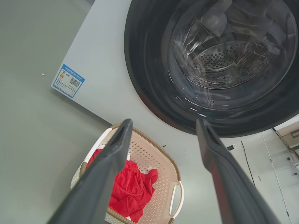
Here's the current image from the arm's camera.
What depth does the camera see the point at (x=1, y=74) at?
about 51.3 cm
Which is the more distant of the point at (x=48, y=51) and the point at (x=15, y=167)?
the point at (x=48, y=51)
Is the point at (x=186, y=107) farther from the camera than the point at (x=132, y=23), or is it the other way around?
the point at (x=186, y=107)
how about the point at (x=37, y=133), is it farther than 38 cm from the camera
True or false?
true
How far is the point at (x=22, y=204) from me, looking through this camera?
about 36.9 cm
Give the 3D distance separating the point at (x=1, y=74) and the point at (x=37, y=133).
about 21.9 cm
